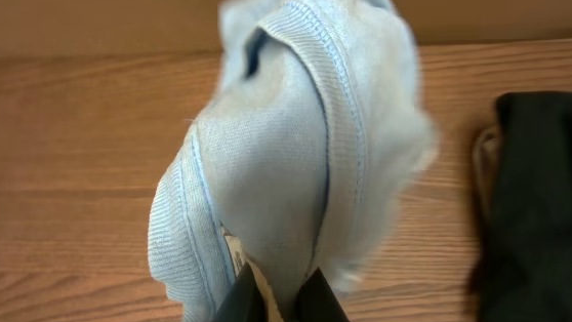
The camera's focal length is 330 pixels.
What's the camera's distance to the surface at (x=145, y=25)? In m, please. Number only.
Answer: 0.332
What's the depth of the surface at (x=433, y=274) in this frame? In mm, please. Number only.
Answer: 322
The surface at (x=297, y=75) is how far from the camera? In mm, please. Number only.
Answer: 88
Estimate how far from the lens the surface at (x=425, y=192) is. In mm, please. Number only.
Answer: 338
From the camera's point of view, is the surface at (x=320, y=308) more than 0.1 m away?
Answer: no
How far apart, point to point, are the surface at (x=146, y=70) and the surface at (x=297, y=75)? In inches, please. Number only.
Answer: 13.9
